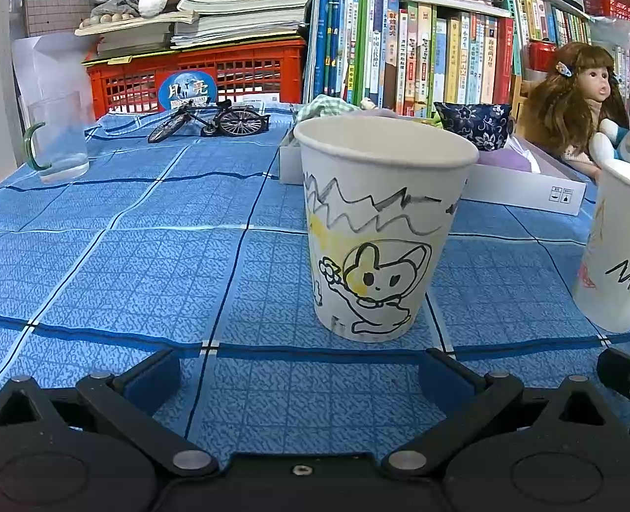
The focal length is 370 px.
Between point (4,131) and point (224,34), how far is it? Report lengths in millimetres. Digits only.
346
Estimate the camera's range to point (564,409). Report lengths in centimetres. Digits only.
6.7
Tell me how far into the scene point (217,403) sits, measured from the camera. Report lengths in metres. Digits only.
0.134
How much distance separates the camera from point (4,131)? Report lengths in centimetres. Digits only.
33.6
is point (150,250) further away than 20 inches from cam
no
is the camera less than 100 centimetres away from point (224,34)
yes
